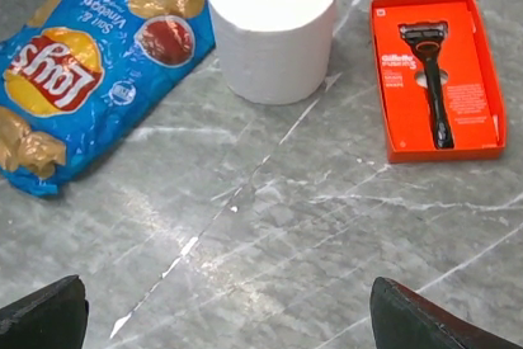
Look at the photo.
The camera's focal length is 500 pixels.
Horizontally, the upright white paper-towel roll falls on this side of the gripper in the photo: right
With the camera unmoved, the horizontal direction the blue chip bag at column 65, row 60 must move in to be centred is right.
